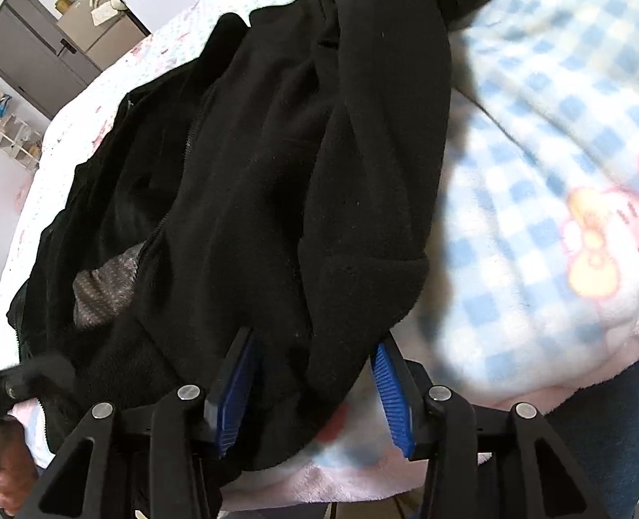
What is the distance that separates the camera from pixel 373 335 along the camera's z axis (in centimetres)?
10.6

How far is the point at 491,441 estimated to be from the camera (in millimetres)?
61

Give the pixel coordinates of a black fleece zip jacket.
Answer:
(264, 174)

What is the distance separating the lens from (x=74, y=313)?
0.885ft

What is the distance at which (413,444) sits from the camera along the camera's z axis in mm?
62

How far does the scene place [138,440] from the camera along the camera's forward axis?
58mm

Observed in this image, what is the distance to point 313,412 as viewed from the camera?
0.357 feet

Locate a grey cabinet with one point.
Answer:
[43, 46]
